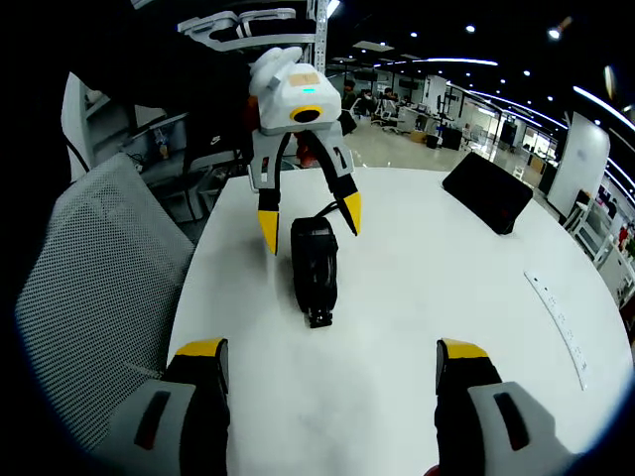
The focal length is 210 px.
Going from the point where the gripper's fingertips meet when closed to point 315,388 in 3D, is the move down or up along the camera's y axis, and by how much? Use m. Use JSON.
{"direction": "down", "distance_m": 0.074}

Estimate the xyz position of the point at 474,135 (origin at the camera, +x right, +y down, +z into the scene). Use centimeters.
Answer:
(403.5, -290.6, 404.7)

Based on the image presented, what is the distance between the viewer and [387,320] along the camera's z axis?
0.720ft

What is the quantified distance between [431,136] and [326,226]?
4852 millimetres

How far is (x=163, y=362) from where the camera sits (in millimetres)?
175

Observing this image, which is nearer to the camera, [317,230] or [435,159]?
[317,230]

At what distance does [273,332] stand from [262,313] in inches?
1.09

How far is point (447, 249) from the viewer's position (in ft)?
1.024

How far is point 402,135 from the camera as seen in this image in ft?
14.936

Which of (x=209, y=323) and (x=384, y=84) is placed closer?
(x=209, y=323)

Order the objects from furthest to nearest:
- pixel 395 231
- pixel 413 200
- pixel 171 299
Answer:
pixel 413 200 > pixel 395 231 > pixel 171 299

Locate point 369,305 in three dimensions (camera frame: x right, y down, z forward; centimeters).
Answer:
(5.2, 7.4, 23.5)

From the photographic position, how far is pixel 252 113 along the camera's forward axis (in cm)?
17.5

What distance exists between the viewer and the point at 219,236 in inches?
12.79

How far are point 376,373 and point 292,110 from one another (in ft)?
0.808

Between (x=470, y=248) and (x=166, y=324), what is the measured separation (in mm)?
499

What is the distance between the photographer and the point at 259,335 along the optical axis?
0.202 metres

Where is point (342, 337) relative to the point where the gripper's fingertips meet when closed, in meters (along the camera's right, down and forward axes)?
(0.015, 0.038, 0.080)

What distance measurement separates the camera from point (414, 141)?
414.1 cm

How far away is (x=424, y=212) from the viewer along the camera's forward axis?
15.62 inches

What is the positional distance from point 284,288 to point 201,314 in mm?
111

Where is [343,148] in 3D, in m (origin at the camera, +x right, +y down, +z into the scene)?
(0.020, -0.102, 0.210)

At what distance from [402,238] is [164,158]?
135.5cm

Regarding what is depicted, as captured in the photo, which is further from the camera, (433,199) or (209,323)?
(433,199)

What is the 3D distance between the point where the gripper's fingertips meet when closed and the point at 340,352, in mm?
83

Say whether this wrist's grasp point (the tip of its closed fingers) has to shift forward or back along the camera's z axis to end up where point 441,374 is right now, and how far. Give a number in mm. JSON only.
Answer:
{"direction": "back", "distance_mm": 51}

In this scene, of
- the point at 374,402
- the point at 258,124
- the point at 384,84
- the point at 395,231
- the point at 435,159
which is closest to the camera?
the point at 374,402
